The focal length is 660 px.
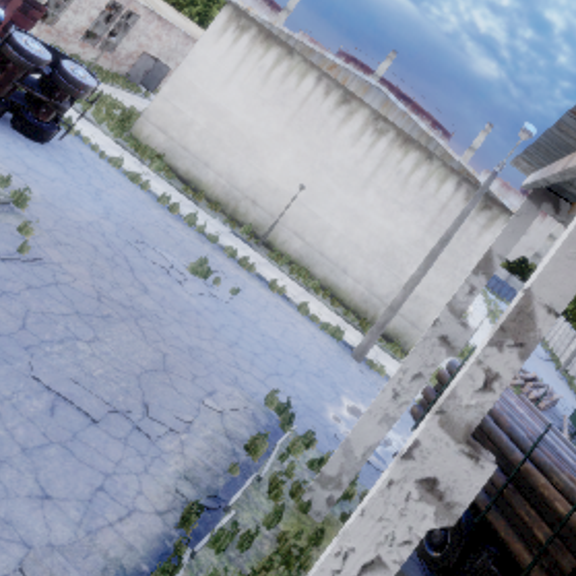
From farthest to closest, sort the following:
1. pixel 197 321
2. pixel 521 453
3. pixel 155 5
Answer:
pixel 155 5 → pixel 197 321 → pixel 521 453

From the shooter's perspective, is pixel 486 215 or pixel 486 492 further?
pixel 486 215

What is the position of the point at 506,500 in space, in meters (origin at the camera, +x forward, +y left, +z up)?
(13.70, -4.52, -4.27)

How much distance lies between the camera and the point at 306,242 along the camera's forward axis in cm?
3046

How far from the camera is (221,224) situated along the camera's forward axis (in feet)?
96.1

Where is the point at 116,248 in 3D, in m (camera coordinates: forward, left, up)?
(19.90, 4.56, 1.28)

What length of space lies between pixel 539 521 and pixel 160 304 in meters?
10.6

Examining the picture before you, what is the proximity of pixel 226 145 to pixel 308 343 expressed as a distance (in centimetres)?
1198

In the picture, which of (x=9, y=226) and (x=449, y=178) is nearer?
(x=9, y=226)

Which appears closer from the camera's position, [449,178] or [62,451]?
[62,451]

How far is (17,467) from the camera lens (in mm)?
10763

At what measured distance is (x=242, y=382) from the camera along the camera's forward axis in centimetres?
1745

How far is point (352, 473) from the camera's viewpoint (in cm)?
1384

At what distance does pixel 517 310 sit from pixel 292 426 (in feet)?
36.2

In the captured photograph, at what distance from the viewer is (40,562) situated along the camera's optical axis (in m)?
9.54

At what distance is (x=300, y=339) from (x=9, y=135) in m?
11.2

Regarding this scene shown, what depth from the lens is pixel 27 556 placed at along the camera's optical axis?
9.47 metres

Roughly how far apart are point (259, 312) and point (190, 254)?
3.09 metres

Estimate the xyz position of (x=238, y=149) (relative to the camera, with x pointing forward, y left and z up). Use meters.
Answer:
(30.76, 2.12, 6.47)

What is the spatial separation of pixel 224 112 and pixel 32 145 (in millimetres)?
9903

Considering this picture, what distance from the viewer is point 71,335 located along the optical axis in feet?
47.8

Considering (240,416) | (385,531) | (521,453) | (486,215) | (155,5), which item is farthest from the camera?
(155,5)

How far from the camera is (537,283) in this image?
19.3 feet
